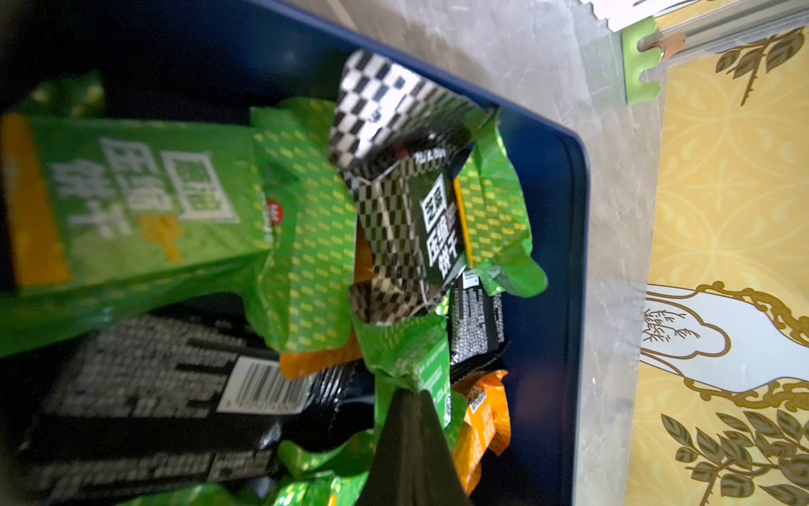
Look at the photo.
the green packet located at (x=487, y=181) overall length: 0.058 m
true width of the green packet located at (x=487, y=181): 0.023 m
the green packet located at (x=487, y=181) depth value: 0.098 m
